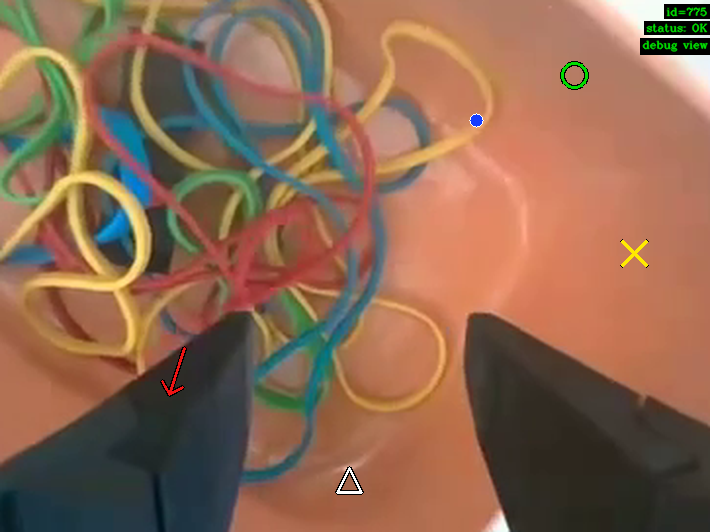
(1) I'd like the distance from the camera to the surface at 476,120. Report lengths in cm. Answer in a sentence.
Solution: That's 16.4 centimeters.
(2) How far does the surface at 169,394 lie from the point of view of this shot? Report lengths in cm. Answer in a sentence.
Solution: It's 7.0 centimeters away.
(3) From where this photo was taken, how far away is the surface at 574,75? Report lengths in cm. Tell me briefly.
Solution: Looks like 12.2 centimeters.
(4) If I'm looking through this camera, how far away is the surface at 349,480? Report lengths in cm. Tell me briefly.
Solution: Looks like 18.5 centimeters.
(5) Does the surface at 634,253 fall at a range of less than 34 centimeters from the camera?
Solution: yes
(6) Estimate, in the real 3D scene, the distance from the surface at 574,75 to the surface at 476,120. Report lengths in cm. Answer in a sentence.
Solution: They're about 4.4 centimeters apart.
